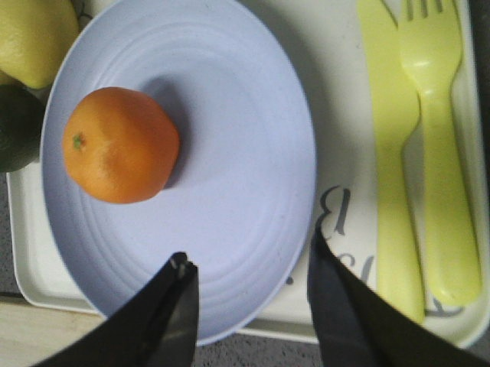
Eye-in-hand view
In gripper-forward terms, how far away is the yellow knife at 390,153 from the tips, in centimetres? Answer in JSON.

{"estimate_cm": 8.5}

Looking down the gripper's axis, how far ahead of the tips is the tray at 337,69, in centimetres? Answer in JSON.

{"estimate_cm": 11.6}

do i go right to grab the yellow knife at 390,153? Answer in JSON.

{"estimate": true}

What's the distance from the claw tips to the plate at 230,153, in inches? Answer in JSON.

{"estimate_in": 5.3}

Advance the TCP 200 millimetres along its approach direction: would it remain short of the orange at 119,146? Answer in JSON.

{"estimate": false}

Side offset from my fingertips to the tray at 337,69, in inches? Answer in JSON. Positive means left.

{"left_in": -1.9}

